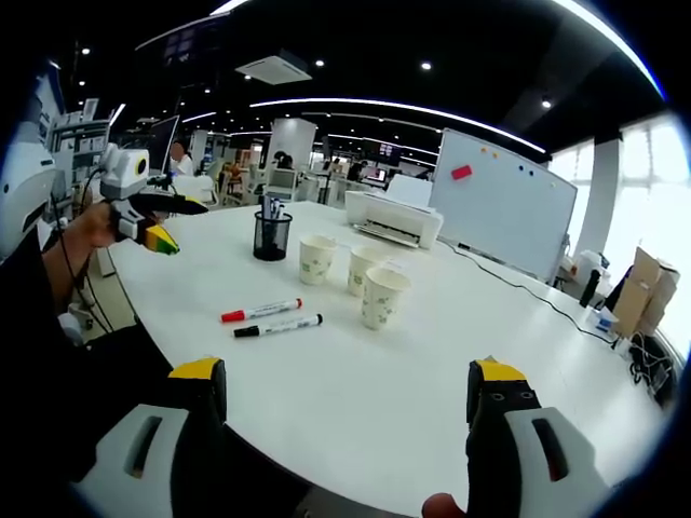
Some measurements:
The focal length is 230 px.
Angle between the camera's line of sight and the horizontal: 21 deg
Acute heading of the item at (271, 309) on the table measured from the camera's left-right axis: 41 deg
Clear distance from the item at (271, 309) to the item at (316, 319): 1.1 inches
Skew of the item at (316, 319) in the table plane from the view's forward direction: 51 deg
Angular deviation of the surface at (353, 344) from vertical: 90 deg
